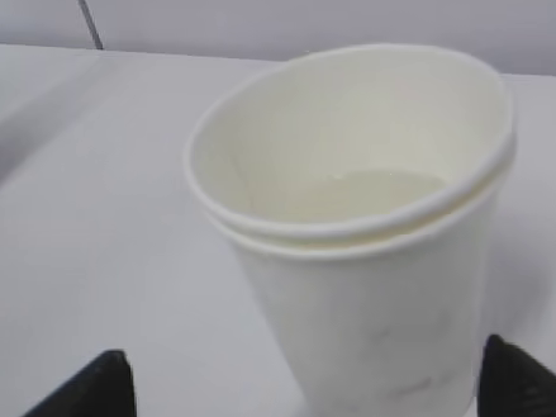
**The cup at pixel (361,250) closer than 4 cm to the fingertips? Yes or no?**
Yes

